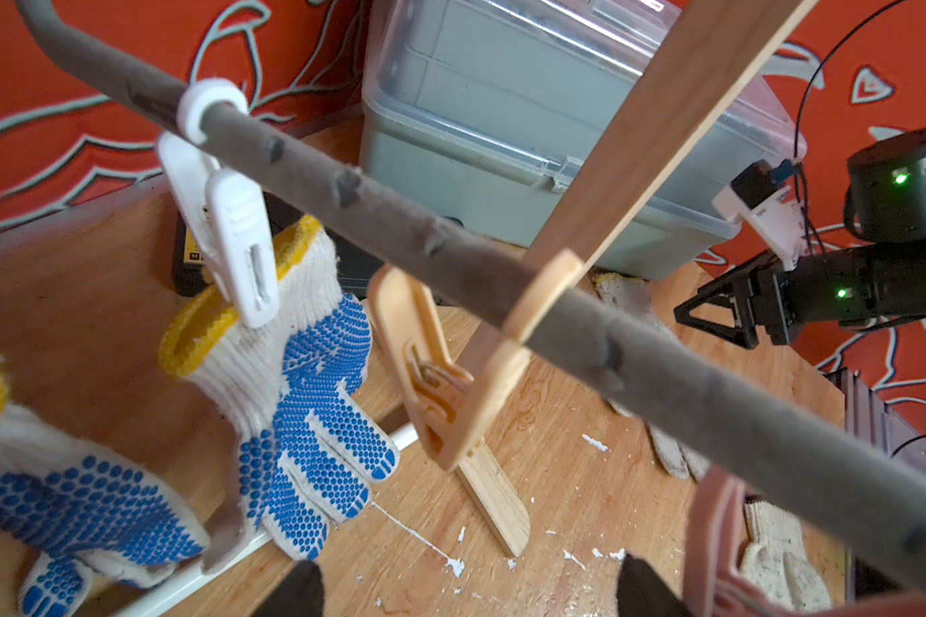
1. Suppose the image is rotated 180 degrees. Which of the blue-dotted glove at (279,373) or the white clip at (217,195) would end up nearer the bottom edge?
the white clip
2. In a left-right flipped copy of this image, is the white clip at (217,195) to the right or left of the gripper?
right
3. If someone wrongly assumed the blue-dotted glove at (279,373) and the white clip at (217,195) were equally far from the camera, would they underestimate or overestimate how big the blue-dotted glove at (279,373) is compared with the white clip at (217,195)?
underestimate
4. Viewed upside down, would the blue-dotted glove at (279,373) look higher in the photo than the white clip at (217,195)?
yes
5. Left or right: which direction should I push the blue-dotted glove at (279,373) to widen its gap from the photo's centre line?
left
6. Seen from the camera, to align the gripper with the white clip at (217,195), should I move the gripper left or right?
left
